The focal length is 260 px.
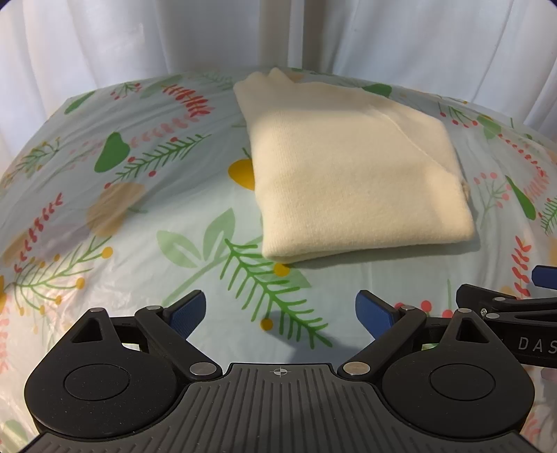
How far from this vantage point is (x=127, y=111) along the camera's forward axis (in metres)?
0.352

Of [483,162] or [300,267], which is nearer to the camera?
[300,267]

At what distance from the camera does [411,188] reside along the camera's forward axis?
21.0cm

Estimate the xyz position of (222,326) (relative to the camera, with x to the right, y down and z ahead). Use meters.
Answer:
(-0.044, 0.074, 0.190)

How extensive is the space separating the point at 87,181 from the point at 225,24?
0.349 metres

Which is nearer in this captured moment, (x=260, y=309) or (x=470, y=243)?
(x=260, y=309)

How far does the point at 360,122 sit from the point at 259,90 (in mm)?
144

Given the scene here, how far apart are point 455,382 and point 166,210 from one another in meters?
0.264

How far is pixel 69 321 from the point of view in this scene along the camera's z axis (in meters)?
0.177

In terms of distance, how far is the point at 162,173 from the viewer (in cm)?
27.6

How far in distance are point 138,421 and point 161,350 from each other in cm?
3.0

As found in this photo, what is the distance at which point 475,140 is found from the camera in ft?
1.075

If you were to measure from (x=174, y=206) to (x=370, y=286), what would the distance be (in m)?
0.201

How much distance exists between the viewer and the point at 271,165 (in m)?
0.216

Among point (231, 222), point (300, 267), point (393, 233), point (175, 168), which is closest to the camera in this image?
point (393, 233)

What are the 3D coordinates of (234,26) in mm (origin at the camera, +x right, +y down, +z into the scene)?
(-79, -363, 356)

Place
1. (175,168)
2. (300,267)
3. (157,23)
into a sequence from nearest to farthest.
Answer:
(300,267)
(175,168)
(157,23)

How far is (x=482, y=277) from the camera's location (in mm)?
205

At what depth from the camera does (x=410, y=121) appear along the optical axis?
0.883ft

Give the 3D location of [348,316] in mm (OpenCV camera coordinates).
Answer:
(55, 68, 195)

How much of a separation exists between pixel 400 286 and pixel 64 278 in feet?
1.078

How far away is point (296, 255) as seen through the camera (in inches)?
8.17

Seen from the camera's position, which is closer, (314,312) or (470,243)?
(314,312)
